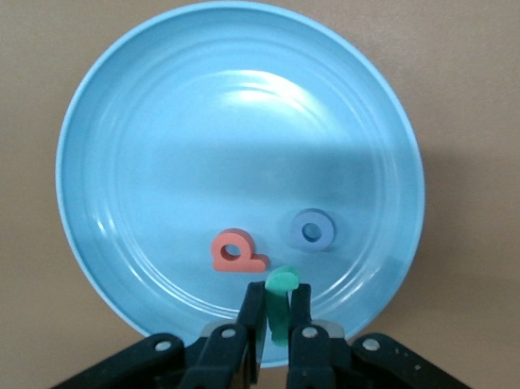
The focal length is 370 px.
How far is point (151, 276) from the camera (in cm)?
22.1
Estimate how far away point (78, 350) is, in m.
0.251
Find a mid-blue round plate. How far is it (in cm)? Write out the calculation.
Location: (118, 105)
Opposite edges: (55, 177), (421, 164)
Size in pixels = sqrt((421 - 55)**2 + (177 - 164)**2) = 366 px
Real size ~ 19.5 cm
Distance = focal length * real size / size in pixels = 370 * 19.5 / 366 = 19.7 cm
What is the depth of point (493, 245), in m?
0.211
